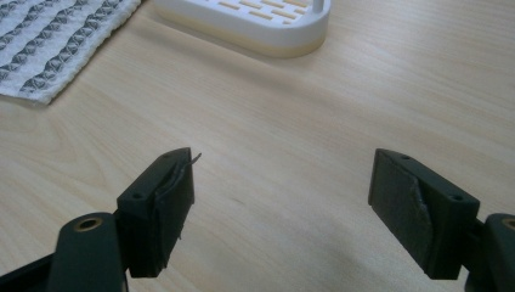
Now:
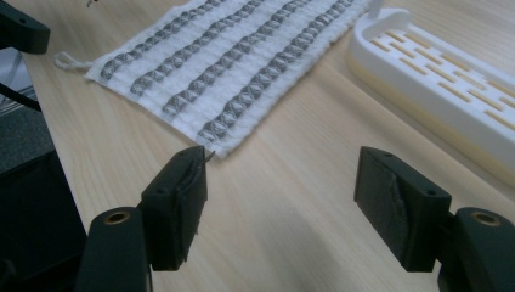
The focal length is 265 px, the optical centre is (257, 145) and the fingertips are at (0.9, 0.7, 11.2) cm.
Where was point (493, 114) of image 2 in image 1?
[289, 22]
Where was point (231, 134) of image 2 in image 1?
[51, 83]
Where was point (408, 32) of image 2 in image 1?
out of view
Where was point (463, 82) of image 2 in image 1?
[267, 6]
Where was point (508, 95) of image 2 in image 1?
[300, 7]
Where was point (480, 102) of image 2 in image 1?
[279, 17]
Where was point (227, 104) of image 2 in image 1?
[47, 64]
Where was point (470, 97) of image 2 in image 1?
[272, 16]
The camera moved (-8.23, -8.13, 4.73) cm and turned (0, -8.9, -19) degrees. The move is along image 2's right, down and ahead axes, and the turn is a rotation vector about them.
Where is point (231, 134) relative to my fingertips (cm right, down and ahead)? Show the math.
Same point in image 1: (51, 83)
Lens distortion: small
With the camera's turn undone = (51, 83) rotated by (0, 8.9, 19) degrees = (137, 37)
Shift in y = 37 - 134 = -97 px
Pixels from centre = 37 - 145 = -108 px
Depth = (focal length * move down - pixels from centre * move ahead) / shift = (265 * (-8.13) - (-108) * 4.73) / (-97) = (-2154.45 - (-510.84)) / (-97) = -1643.61 / (-97) = 16.9 cm
Right of the camera = (x - centre x) * depth / focal length = (231 - 257) * 16.9 / 265 = -1.7 cm
Down from the camera = (y - centre y) * depth / focal length = (134 - 145) * 16.9 / 265 = -0.7 cm
Offset = (right, down, depth) - fingertips = (-1.7, -0.7, 16.9) - (0.9, 0.7, 11.2) = (-2.6, -1.4, 5.7) cm
Would closing now pinch that exact spot? no
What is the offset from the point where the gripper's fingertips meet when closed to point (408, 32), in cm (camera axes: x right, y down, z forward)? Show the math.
Same point in image 1: out of view, so can't triangulate
Estimated depth: about 20.4 cm
Right of the camera: about 11.8 cm
Down from the camera: about -8.8 cm
Offset = (right, down, depth) - fingertips = (11.8, -8.8, 20.4) - (0.9, 0.7, 11.2) = (10.9, -9.5, 9.2) cm
Would closing now pinch that exact spot? no
